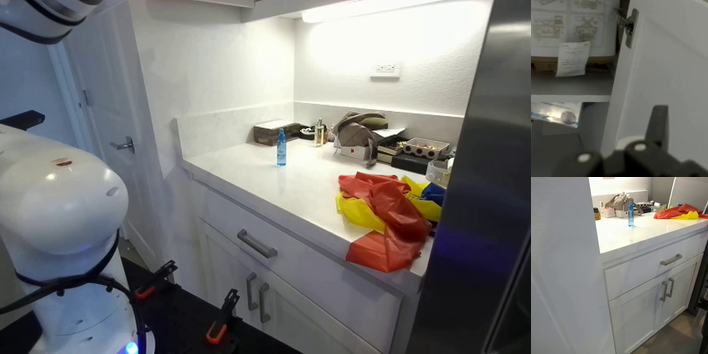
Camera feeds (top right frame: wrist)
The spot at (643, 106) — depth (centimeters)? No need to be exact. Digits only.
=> 50
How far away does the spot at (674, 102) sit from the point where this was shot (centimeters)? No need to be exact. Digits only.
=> 42
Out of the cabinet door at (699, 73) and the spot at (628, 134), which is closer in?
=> cabinet door at (699, 73)
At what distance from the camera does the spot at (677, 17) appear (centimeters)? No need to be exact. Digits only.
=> 39
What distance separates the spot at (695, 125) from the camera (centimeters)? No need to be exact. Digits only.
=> 37
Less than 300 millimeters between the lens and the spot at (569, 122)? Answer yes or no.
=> no
